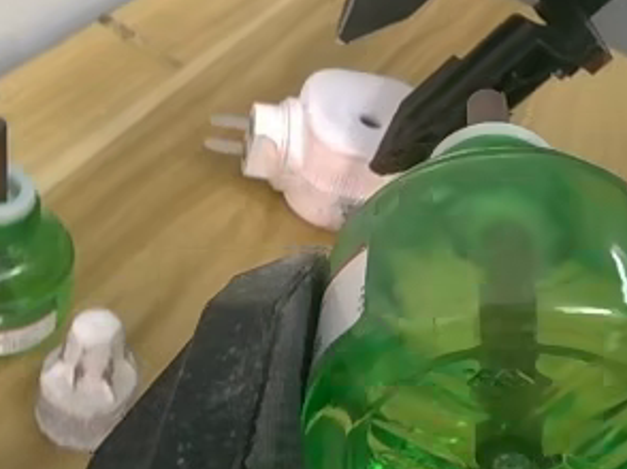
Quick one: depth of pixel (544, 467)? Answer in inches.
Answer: Roughly 3.2 in.
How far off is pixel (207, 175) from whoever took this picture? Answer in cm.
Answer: It's roughly 34.9 cm from the lens.
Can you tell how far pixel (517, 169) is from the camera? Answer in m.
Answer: Looks like 0.087 m.
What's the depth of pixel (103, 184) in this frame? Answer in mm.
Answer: It's about 334 mm away.
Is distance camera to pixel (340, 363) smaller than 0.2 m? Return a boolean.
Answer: True
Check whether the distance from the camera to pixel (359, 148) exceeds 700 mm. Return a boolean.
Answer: False
